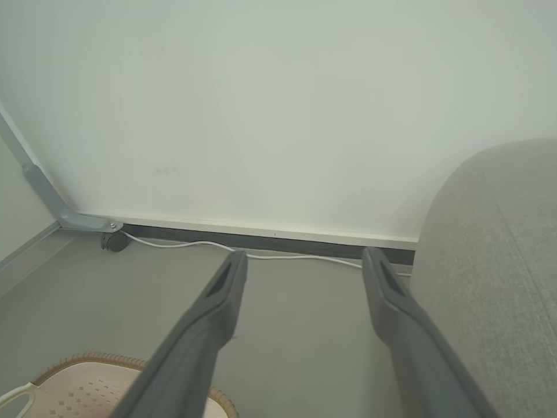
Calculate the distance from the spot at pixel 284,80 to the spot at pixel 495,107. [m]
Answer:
0.338 metres
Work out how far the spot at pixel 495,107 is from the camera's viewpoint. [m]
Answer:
0.419 metres
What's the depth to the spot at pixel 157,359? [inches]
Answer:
2.5 inches
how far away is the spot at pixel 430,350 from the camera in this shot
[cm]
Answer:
6.3 centimetres
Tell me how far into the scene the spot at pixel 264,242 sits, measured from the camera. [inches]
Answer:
29.2 inches
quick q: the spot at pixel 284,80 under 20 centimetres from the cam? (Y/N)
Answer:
N
